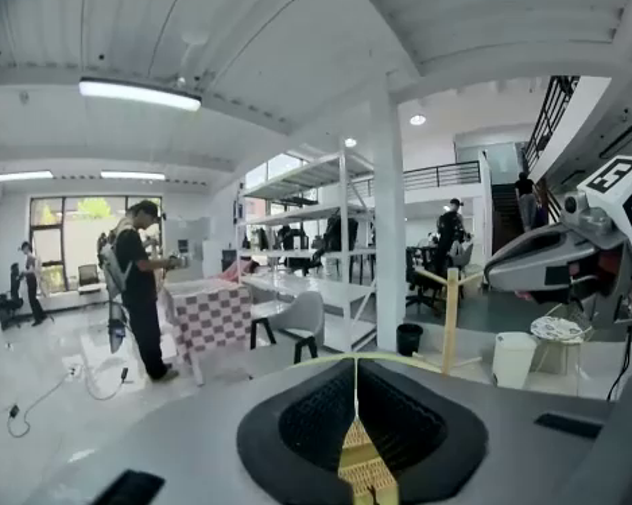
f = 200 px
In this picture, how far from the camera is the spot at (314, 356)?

about 101.9 centimetres

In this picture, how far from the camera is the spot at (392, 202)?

about 173.2 centimetres

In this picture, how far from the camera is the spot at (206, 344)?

about 149.7 centimetres

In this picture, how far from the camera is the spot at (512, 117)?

about 407.5 centimetres

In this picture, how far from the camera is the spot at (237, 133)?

about 299.2 centimetres

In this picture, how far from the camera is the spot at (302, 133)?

about 263.3 centimetres

